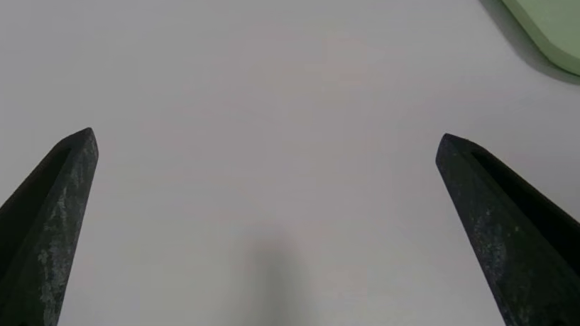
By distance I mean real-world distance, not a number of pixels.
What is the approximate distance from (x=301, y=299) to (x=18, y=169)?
0.15 metres

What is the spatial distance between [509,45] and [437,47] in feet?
0.15

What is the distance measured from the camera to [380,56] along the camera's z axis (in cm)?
28.8

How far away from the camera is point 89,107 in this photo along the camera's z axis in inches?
9.67

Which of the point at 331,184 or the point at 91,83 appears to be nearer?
the point at 331,184

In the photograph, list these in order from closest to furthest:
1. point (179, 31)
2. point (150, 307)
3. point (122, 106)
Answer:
1. point (150, 307)
2. point (122, 106)
3. point (179, 31)

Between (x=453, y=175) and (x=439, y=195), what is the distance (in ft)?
0.35

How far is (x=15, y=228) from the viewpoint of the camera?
79 millimetres

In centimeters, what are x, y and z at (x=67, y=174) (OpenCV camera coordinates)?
(-4.9, 0.3, 9.5)

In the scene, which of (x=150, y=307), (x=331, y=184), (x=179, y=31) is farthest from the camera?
(x=179, y=31)

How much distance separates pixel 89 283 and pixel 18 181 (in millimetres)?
72

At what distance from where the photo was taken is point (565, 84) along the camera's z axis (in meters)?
0.28

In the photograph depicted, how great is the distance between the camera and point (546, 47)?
0.941 feet

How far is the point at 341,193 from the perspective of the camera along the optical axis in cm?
22.1

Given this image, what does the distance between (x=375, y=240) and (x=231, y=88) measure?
0.12 m

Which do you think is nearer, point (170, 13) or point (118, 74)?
point (118, 74)

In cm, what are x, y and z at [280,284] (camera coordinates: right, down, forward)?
(-0.5, 5.0, 19.0)

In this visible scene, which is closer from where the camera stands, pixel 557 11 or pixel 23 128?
pixel 23 128

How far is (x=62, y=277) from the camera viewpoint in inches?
3.57

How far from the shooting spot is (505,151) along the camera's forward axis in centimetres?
24.5

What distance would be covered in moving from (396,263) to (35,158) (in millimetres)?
182

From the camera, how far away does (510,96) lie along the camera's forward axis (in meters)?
0.27

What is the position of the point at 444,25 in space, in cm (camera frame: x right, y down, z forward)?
(9.9, -9.0, 31.2)
